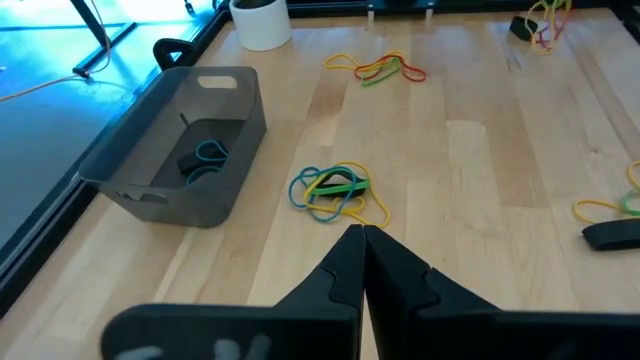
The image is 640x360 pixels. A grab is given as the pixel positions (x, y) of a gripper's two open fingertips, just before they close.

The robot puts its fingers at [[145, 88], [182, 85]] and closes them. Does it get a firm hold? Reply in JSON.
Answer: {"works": false, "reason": "finger_hits_object"}

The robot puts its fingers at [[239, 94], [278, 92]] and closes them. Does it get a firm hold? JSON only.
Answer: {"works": false, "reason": "slips"}

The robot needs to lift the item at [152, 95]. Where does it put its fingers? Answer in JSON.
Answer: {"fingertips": [[229, 145], [271, 145]]}

